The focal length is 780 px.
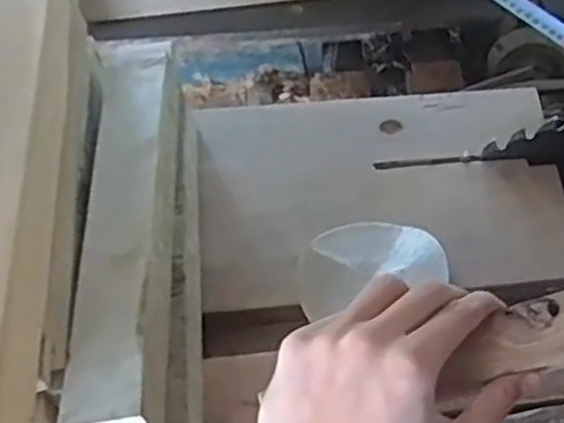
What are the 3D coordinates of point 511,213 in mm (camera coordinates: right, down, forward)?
(156, 0, 524)

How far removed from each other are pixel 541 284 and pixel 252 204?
0.21 meters

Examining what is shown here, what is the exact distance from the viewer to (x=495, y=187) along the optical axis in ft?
1.79

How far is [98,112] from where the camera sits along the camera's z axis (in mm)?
560

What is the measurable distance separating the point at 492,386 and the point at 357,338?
77mm

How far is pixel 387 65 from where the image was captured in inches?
39.80

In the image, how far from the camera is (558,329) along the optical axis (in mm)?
387

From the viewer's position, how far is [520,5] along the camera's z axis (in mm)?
676

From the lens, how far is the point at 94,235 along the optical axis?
490 millimetres

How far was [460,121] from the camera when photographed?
1.966 feet

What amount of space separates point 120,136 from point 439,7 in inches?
16.24

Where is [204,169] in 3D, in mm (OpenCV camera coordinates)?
(-48, -28, 604)

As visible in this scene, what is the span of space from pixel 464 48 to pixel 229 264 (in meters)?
0.56

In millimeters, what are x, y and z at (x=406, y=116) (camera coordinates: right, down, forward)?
(98, -74, 615)

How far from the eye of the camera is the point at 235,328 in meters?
0.51

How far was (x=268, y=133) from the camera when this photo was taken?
0.61m
